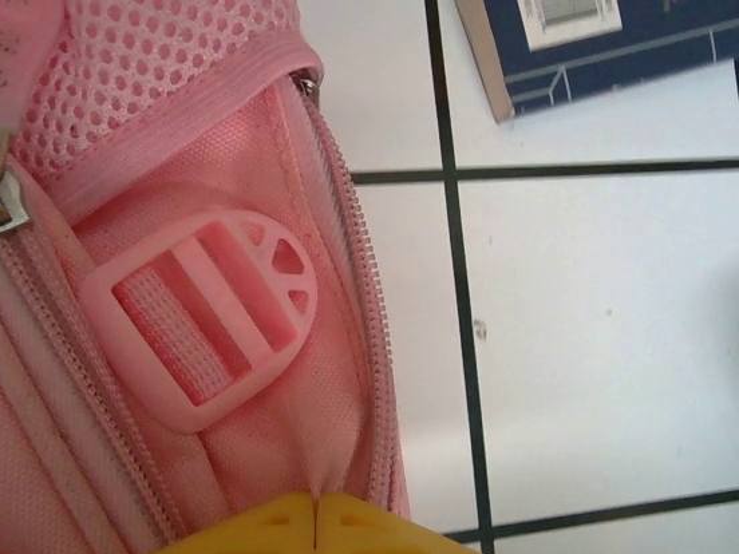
(1) Nudging the pink plastic buckle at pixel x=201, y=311 so it sits further from the image's vertical centre line means moving it which way, right or left?
Solution: left
(2) Which way must the camera pan, left or right, for the pink plastic buckle to leave the frame without ever passing the middle?
Solution: right
